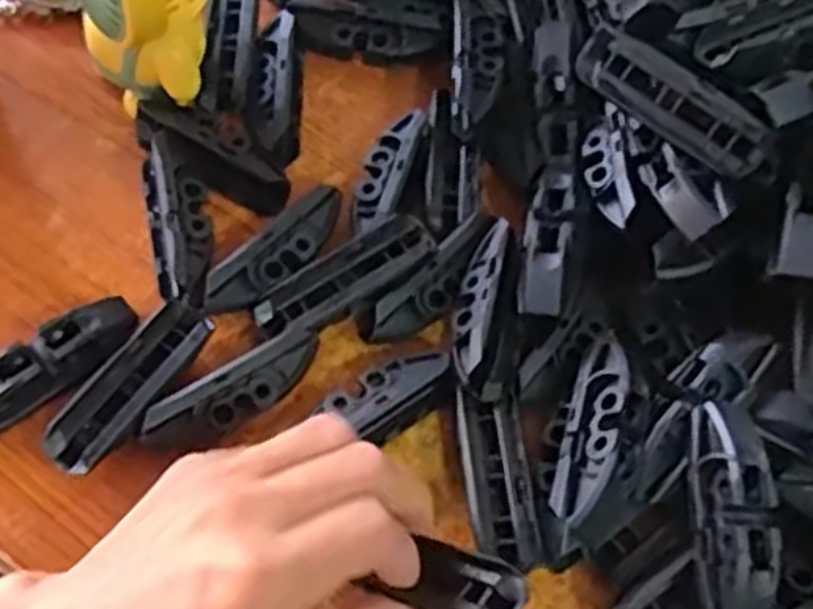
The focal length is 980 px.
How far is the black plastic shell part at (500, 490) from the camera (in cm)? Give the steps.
Edges: (496, 402), (524, 572)
Physical size ≈ 5.9 cm
Size in the image = √((524 - 496)² + (572 - 402)²) = 172 px
Depth = focal length · physical size / size in the image = 980 · 5.9 / 172 = 33.6 cm
